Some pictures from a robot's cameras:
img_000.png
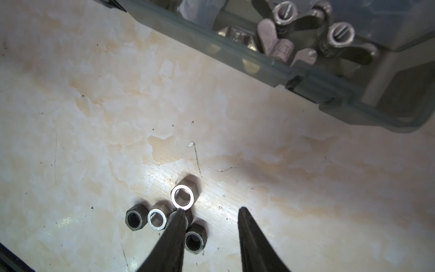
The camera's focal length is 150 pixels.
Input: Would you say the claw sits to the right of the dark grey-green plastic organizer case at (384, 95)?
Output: Nope
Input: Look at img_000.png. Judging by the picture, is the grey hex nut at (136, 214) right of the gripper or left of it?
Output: Left
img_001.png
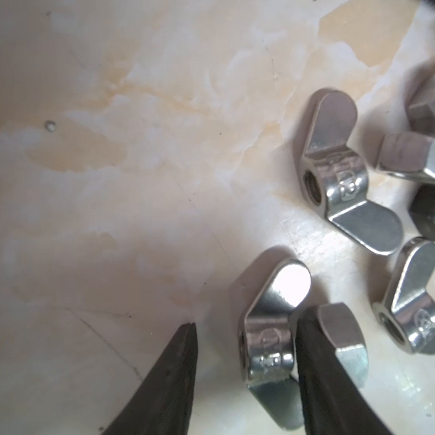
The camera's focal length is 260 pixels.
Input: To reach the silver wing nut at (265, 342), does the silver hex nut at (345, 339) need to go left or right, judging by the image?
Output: Left
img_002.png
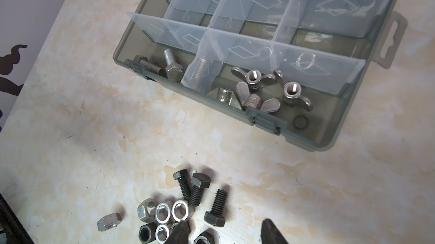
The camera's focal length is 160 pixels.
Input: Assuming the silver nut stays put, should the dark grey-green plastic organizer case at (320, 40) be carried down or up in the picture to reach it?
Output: Down
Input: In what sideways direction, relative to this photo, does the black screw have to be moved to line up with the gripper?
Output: Right
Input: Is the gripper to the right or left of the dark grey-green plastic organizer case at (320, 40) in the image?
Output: Left
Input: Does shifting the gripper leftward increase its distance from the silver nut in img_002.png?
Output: Nope
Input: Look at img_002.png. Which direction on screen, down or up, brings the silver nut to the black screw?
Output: Up
